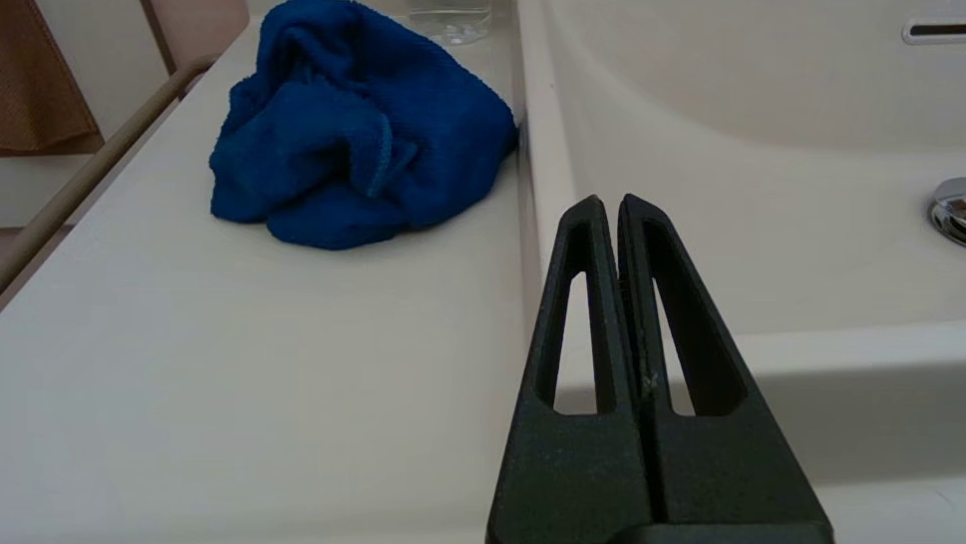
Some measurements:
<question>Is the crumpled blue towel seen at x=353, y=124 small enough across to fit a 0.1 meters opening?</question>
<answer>No</answer>
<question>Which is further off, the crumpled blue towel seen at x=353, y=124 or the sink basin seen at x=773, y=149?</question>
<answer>The sink basin is deeper.</answer>
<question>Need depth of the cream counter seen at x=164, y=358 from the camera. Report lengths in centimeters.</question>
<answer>Somewhere near 25.5 centimeters.</answer>
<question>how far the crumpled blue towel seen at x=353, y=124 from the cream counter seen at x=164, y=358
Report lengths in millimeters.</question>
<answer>About 120 millimeters, straight-line.</answer>
